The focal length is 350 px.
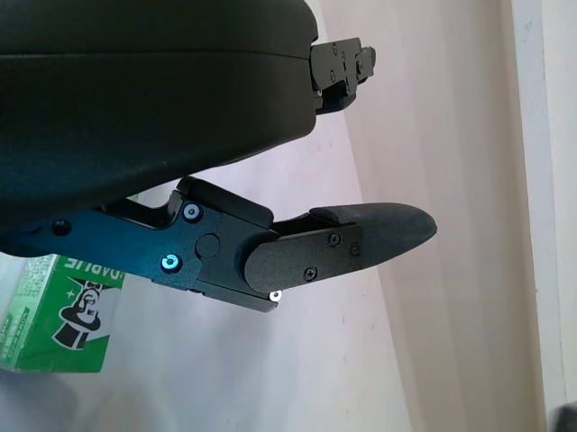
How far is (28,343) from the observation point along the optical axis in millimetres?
123

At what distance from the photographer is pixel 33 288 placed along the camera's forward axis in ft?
0.446

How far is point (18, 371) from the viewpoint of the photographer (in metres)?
0.121

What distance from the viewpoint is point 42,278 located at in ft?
0.445

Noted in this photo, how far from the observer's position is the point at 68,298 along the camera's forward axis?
13.8 cm

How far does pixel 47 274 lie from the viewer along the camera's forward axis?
136 millimetres

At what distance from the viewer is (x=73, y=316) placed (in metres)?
0.138

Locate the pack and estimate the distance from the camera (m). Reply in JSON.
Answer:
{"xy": [59, 315], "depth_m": 0.134}
